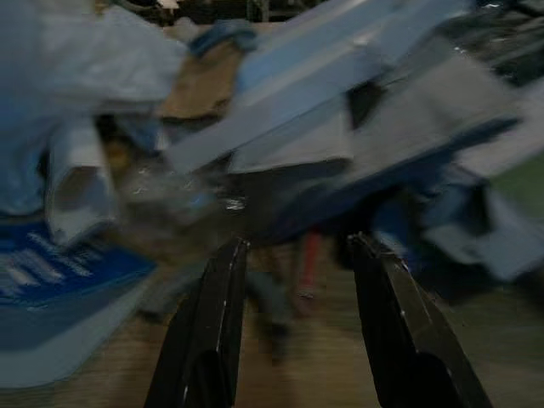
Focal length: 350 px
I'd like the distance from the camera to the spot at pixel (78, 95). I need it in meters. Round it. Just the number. 0.18
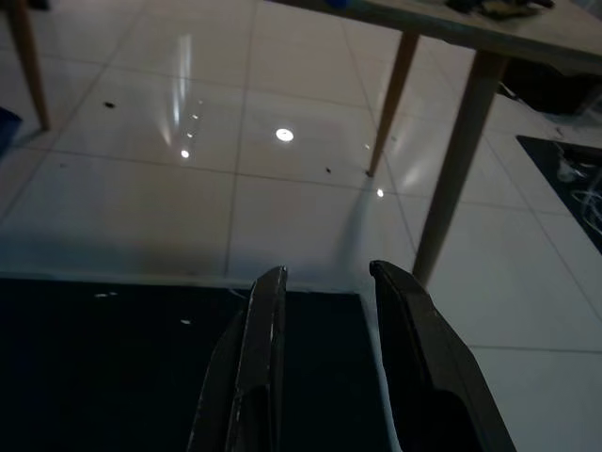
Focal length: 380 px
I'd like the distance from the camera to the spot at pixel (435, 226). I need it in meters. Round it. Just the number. 0.68
